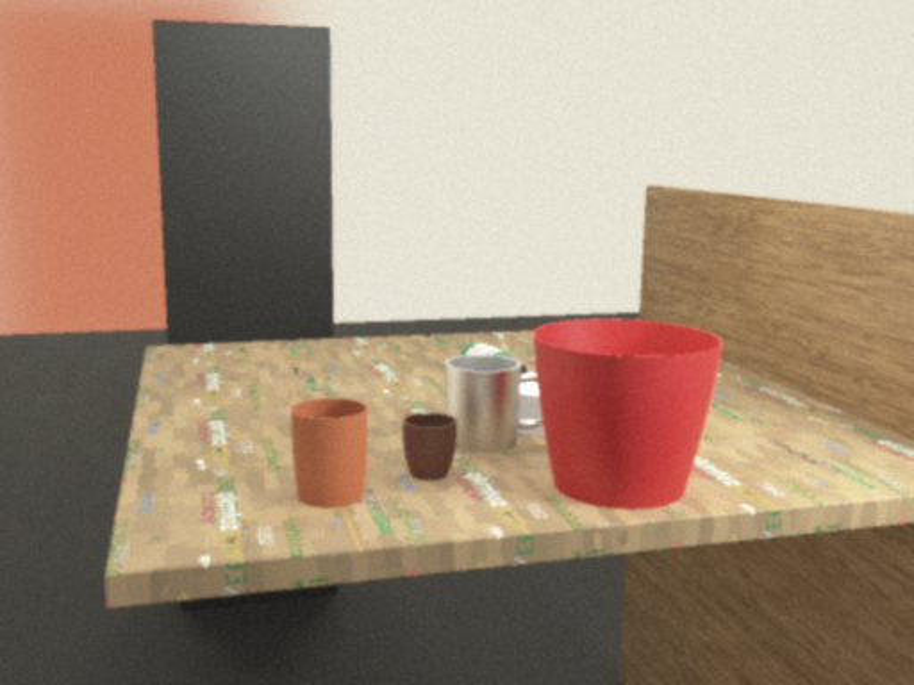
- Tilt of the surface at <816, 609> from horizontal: 90°
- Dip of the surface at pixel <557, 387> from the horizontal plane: 82°
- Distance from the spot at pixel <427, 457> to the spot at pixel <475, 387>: 4 inches
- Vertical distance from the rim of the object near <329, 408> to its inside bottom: 3 inches
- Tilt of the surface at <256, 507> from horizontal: 0°
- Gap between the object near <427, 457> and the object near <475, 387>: 2 inches
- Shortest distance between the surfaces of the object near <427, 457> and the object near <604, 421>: 3 inches
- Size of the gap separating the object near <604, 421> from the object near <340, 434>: 6 inches
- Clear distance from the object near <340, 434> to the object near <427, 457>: 2 inches
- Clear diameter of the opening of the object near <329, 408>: 3 inches
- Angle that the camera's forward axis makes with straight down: 78°
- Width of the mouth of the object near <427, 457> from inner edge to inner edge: 2 inches
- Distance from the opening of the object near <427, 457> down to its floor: 2 inches
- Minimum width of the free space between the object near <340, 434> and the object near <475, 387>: 6 inches
